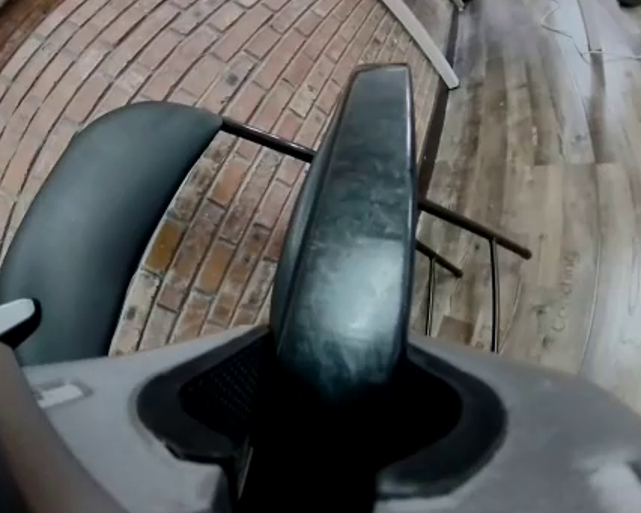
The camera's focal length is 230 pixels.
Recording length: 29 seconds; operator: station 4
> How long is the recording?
29 seconds
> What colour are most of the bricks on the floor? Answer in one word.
Red
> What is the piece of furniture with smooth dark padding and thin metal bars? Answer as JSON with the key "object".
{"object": "chair"}
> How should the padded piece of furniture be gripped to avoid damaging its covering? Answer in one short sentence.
Grip it gently and avoid scraping the smooth covering with hard edges.
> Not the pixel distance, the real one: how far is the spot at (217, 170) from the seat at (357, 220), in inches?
17.8 inches
